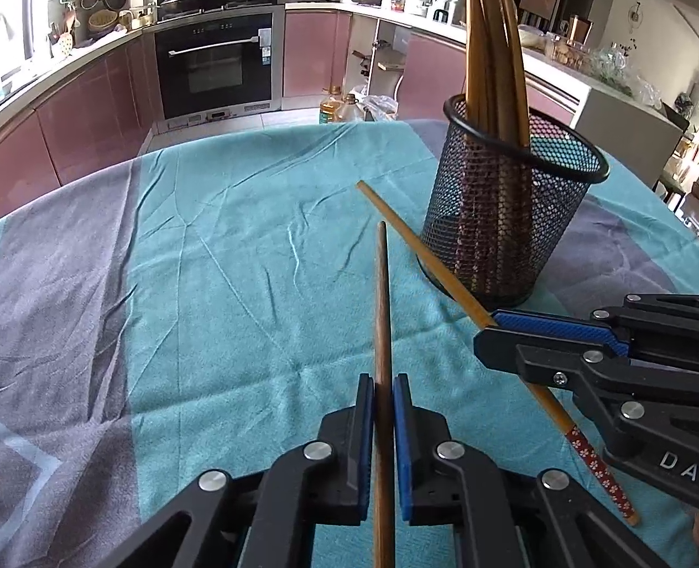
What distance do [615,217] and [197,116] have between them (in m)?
2.320

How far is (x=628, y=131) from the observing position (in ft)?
1.782

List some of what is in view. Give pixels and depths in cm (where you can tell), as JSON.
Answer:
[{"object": "lighter chopstick", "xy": [433, 262]}, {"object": "dark brown chopstick", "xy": [382, 295]}, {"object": "black mesh holder", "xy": [511, 229]}, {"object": "teal tablecloth", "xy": [245, 284], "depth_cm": 17.9}, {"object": "oven", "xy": [218, 63], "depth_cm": 167.5}]

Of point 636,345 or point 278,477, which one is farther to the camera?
point 636,345

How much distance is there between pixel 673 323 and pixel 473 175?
0.348 ft

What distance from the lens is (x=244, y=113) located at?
2008mm

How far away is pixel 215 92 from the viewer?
1826 millimetres

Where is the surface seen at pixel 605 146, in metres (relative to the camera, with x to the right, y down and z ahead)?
(0.570, -0.324, 0.566)

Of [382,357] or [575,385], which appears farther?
[382,357]

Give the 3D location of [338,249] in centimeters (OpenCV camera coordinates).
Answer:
(-0.6, -2.1, 20.1)

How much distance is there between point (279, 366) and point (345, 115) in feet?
5.519

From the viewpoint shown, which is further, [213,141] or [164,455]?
[213,141]

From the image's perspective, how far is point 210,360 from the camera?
14.8 centimetres

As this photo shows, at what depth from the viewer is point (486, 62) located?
0.144m

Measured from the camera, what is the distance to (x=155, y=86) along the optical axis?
62.93 inches

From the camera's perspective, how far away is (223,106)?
192.1 centimetres

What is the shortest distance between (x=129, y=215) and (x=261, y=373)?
163mm

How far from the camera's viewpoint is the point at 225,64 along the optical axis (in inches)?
67.07
